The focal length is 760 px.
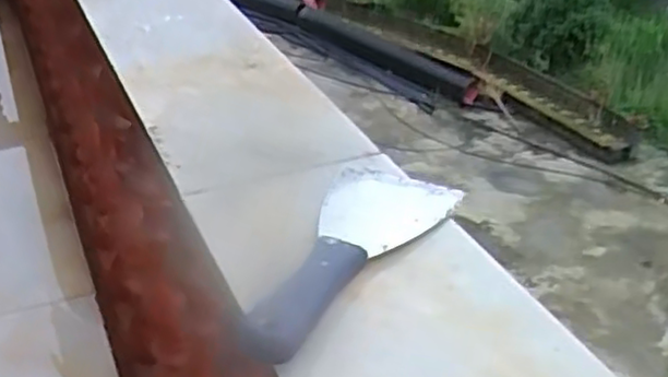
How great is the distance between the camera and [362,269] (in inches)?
19.07

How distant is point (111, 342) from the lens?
1.513 m

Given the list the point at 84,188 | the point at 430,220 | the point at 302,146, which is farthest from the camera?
the point at 84,188

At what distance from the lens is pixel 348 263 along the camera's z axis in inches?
18.93

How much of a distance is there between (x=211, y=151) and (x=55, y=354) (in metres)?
1.087

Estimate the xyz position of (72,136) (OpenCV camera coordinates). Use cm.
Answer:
(-67.5, -13.8, 190.6)

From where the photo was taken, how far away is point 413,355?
1.395ft

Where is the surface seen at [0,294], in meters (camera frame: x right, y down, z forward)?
(-0.995, 0.314, 2.149)

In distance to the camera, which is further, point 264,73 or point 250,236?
point 264,73

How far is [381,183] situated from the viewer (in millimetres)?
577

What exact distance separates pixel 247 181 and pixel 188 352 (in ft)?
2.296

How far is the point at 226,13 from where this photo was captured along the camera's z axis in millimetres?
896

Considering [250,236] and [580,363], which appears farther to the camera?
[250,236]

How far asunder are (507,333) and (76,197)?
1554 millimetres

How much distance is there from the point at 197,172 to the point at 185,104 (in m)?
0.114

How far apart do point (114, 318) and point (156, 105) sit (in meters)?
0.992

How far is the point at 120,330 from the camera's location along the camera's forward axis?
4.989 feet

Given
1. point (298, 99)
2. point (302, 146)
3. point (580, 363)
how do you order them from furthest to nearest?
point (298, 99) → point (302, 146) → point (580, 363)

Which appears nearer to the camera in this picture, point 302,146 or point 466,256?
point 466,256

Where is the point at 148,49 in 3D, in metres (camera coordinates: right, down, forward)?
(-0.196, -0.147, 0.794)

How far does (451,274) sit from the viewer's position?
0.490m

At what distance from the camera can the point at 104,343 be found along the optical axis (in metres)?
1.530

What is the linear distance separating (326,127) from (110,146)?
0.673 meters
